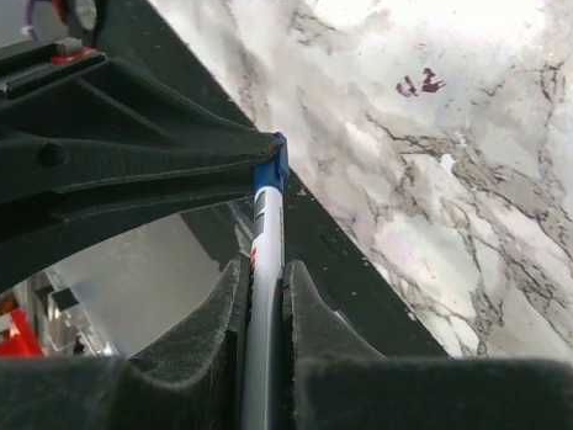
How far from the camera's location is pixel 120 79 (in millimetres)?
190

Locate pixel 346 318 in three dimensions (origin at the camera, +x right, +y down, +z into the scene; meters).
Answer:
(0.035, 0.060, 0.281)

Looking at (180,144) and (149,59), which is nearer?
(180,144)

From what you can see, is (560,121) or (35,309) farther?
(35,309)

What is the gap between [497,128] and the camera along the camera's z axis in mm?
178

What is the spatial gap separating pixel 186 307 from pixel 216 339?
1.159ft

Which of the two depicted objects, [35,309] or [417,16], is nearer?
[417,16]

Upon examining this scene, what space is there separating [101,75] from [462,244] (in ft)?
0.537

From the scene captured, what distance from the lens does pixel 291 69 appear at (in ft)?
0.804

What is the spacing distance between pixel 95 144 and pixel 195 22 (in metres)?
0.161

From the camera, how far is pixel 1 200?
0.147m

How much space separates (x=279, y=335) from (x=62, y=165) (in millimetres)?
93

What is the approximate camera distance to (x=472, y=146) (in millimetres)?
188

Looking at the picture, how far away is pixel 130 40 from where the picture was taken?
1.157ft

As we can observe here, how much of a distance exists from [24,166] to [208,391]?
11.5cm

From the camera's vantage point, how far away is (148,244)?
0.444 meters

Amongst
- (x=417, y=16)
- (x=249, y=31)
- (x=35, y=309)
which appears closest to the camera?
(x=417, y=16)

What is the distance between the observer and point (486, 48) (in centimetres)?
17.1

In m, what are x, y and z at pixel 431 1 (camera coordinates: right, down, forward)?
(0.055, -0.081, 0.180)

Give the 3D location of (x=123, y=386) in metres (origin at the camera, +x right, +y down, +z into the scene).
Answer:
(-0.014, 0.015, 0.042)

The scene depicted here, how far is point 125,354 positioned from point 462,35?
0.569 m

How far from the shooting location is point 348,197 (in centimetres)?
24.7

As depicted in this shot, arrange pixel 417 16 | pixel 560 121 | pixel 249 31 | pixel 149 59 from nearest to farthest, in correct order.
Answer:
pixel 560 121, pixel 417 16, pixel 249 31, pixel 149 59
